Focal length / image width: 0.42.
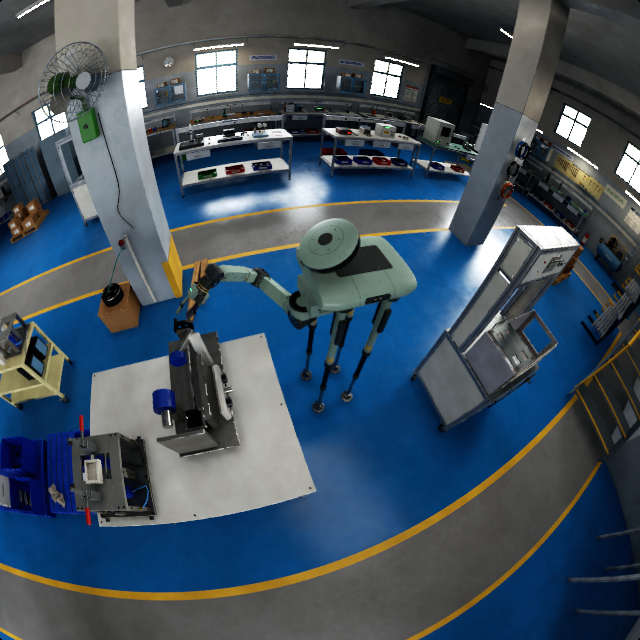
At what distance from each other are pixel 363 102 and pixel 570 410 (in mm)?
8909

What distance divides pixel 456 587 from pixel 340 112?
9096mm

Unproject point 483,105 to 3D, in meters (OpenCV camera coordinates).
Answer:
(6.253, -8.203, 6.744)

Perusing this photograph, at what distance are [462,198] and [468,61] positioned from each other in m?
7.983

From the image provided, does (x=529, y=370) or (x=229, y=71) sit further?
(x=229, y=71)

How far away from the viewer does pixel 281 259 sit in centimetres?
312.0

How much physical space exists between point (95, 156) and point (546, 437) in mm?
4714

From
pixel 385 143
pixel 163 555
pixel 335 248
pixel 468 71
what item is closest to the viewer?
pixel 335 248

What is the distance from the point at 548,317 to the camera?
3011 millimetres

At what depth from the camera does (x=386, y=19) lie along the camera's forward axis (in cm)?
408.0

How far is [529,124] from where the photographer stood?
2.113 m

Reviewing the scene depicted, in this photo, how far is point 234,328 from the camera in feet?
8.111

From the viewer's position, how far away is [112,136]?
1211mm

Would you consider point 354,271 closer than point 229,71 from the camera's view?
Yes

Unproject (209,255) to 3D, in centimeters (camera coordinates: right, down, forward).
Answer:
(-135.4, -79.1, 308.4)

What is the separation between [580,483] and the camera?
1563mm

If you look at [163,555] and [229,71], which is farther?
[229,71]

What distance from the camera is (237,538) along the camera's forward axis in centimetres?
139.4

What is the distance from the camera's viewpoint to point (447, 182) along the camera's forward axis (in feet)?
18.161

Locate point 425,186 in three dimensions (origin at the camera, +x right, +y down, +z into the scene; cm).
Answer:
(228.1, -288.6, 509.2)

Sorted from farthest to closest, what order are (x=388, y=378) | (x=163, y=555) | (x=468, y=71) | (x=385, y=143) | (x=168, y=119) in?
(x=468, y=71)
(x=168, y=119)
(x=385, y=143)
(x=388, y=378)
(x=163, y=555)

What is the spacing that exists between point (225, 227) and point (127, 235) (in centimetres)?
172.5

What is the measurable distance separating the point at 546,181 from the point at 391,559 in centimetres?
974.7
